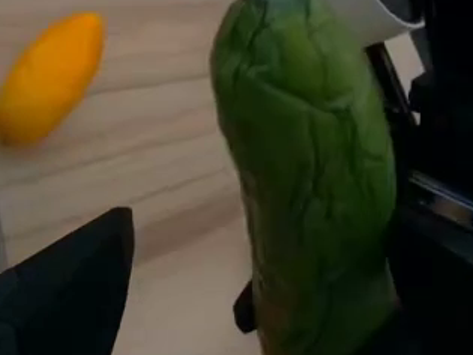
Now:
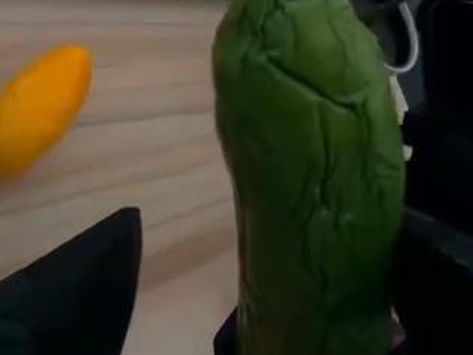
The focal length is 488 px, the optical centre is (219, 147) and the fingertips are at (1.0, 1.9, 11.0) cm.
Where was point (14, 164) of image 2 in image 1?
[33, 132]
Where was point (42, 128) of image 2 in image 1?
[58, 96]
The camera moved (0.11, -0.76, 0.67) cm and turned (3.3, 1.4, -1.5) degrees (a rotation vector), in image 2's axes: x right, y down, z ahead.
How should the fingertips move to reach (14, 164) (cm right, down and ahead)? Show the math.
Same point in image 1: (33, 132)
Lens distortion: small
Corrected for the turn = (33, 132) rotated by (-3.3, -1.4, 1.5) degrees = (19, 155)
Shift in y = 155 − 164 = -9 px, too small to triangulate
Estimated depth ≈ 32.4 cm
Right of the camera = (x − centre x) × depth / focal length = (14 − 219) × 32.4 / 488 = -13.6 cm
Down from the camera = (y − centre y) × depth / focal length = (164 − 147) × 32.4 / 488 = 1.1 cm
From the fingertips = (right, down, depth) − fingertips = (-13.6, 1.1, 32.4) − (1.0, 1.9, 11.0) = (-14.6, -0.8, 21.4) cm
Would the fingertips close on that exact spot? no
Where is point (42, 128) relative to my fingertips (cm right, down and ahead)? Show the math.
Same point in image 1: (58, 96)
Lens distortion: small
Corrected for the turn = (58, 96) rotated by (-3.3, -1.4, 1.5) degrees = (46, 120)
Shift in y = 120 − 128 = -8 px, too small to triangulate
Estimated depth ≈ 32.9 cm
Right of the camera = (x − centre x) × depth / focal length = (42 − 219) × 32.9 / 488 = -11.9 cm
Down from the camera = (y − centre y) × depth / focal length = (128 − 147) × 32.9 / 488 = -1.3 cm
From the fingertips = (right, down, depth) − fingertips = (-11.9, -1.3, 32.9) − (1.0, 1.9, 11.0) = (-12.9, -3.2, 21.9) cm
Would the fingertips close on that exact spot? no
